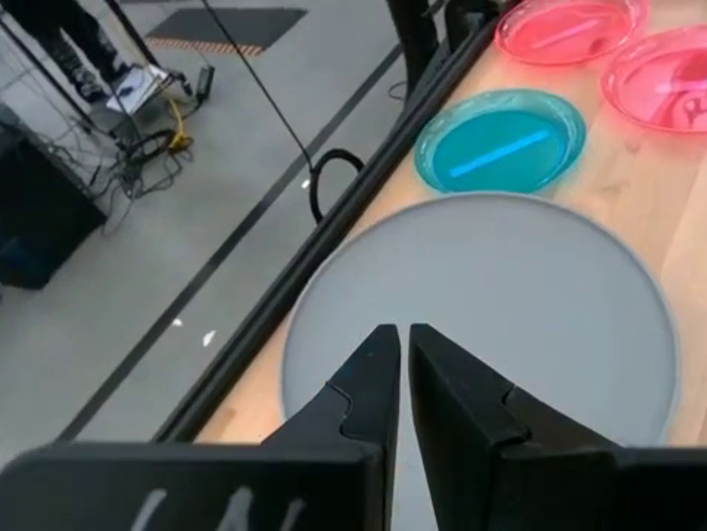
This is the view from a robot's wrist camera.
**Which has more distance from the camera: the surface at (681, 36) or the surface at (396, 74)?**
The surface at (396, 74).

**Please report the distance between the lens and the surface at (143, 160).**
2.45 meters.

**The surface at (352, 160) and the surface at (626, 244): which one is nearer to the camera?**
The surface at (626, 244).

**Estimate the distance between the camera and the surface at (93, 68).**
2.73 meters.

